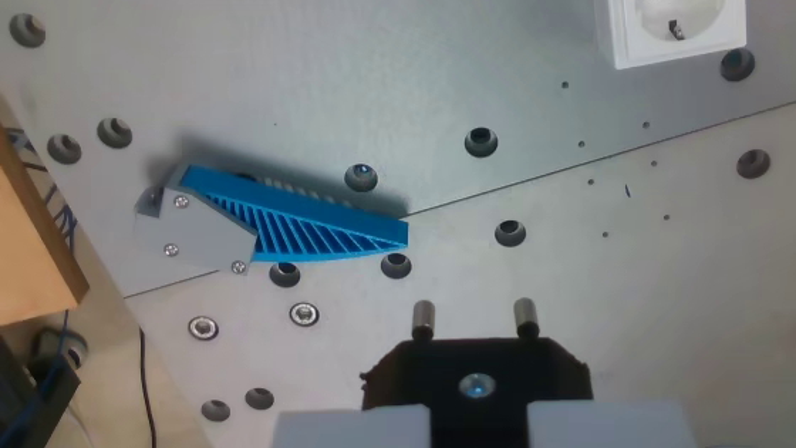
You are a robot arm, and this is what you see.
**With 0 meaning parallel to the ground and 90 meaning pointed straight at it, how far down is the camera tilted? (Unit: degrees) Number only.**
60

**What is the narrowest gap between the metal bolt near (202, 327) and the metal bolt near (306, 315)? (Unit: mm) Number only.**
46

